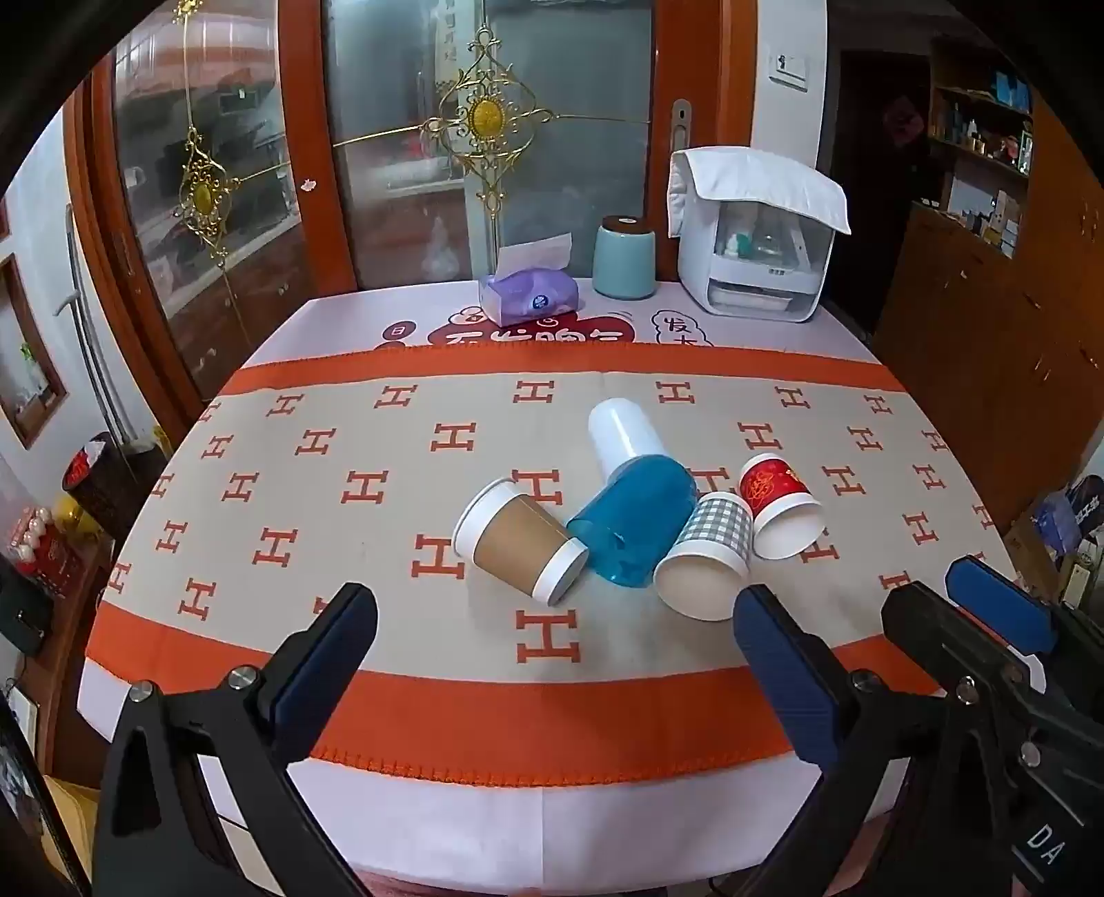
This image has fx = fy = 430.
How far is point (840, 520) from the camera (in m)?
0.367
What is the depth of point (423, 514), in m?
0.381
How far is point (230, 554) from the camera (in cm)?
33.9
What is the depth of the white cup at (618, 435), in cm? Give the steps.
True size: about 5.7 cm
Opposite edges: (594, 445), (651, 423)
Size in the image = sqrt((651 - 594)^2 + (445 - 423)^2) = 61 px
Distance = focal length * true size / size in the image = 430 * 5.7 / 61 = 40.2 cm
